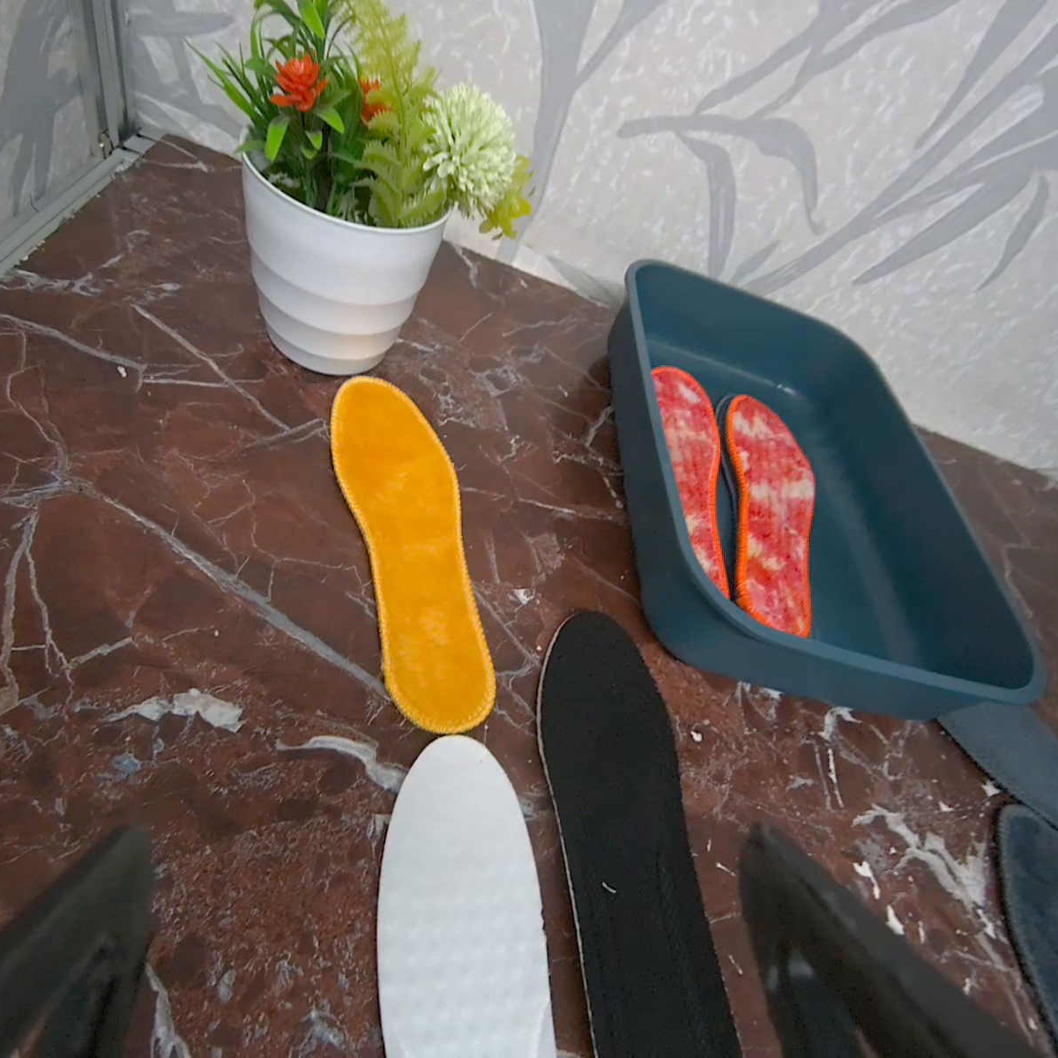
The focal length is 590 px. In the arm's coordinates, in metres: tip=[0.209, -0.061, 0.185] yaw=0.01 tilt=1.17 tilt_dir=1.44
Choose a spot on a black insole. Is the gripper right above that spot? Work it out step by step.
Black insole: at (604, 725)
Spot straight below the gripper: (306, 962)
Offset right in the image ≈ 0.142 m
Offset up in the image ≈ 0.101 m
Image right, in the arm's axes = (cos(yaw), sin(yaw)) = (cos(0.01), sin(0.01)) = (1.000, 0.010)
Image up, in the arm's axes = (-sin(yaw), cos(yaw)) = (-0.010, 1.000)
Move = offset right × image right + offset up × image up = 0.142 × (1.000, 0.010) + 0.101 × (-0.010, 1.000) = (0.141, 0.102) m
Target = tip + move = (0.209, -0.061) + (0.141, 0.102) = (0.350, 0.041) m
Length of the move = √(0.141² + 0.102²) = 0.174 m
Lined up (within 0.02 m)? 0.174 ≥ 0.02, so no
